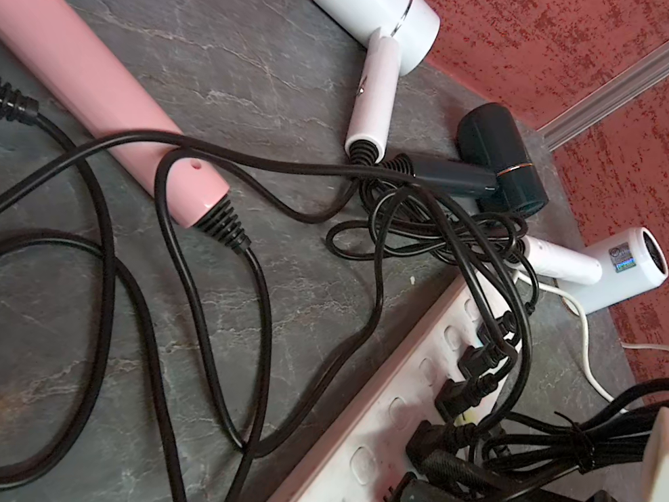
Query: Which has the larger depth value, the spot at column 443, row 360 or the spot at column 130, row 465? Tell me briefly.
Result: The spot at column 443, row 360 lies farther out.
Query: Which has the lower depth value, the spot at column 106, row 484 or the spot at column 258, row 4? Tell me briefly.
Result: That's the spot at column 106, row 484.
Query: what is distance of the spot at column 49, row 45 to the camera
Tell me briefly.
Result: Roughly 220 mm.
Query: Quick one: depth of the spot at column 256, row 196? Tell me briefly.
Result: Roughly 308 mm from the viewpoint.
